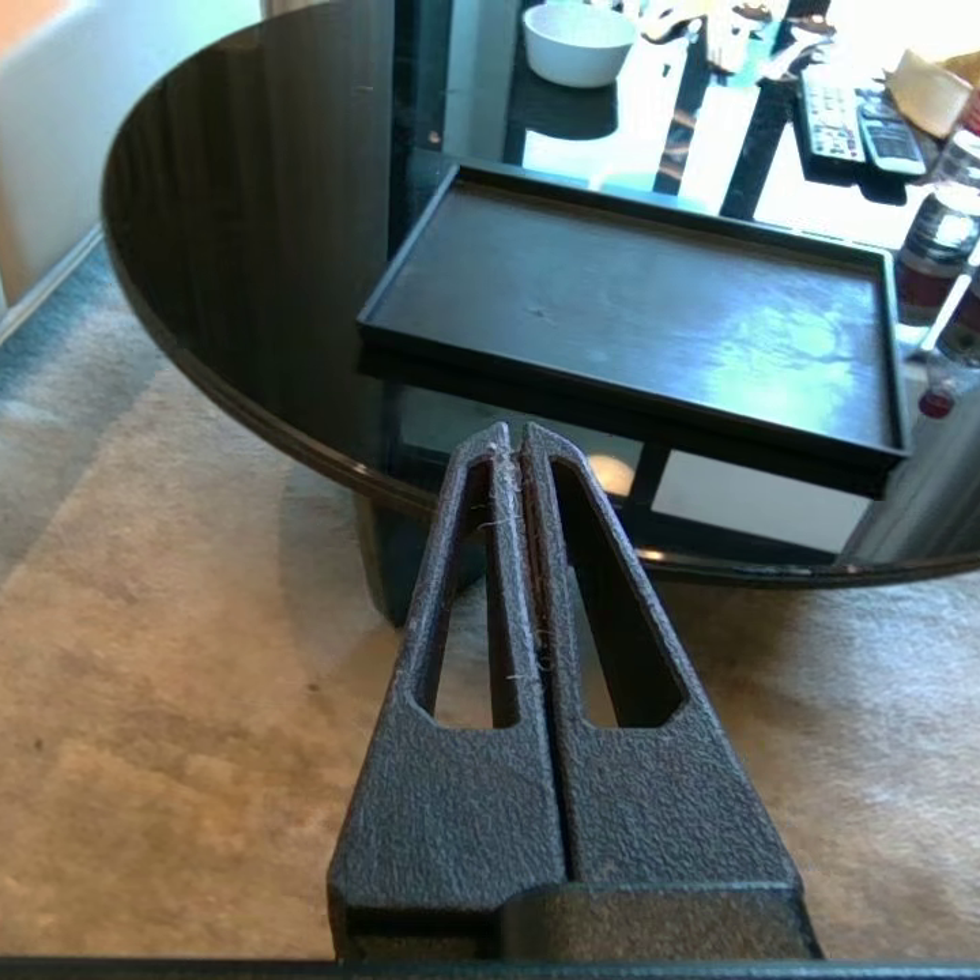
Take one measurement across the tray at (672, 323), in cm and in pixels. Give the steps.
Real span ~ 36.8 cm
Edges: (397, 255), (900, 380)
Span in the image = sqrt((900 - 397)**2 + (380 - 255)**2) = 518 px
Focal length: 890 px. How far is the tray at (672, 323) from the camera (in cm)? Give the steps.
Depth = focal length * real span / span in the image = 890 * 36.8 / 518 = 63.2 cm
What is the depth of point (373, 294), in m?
0.617
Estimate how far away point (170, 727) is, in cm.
88.0
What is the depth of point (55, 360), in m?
1.245
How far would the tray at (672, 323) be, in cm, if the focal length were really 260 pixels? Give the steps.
Depth = focal length * real span / span in the image = 260 * 36.8 / 518 = 18.5 cm
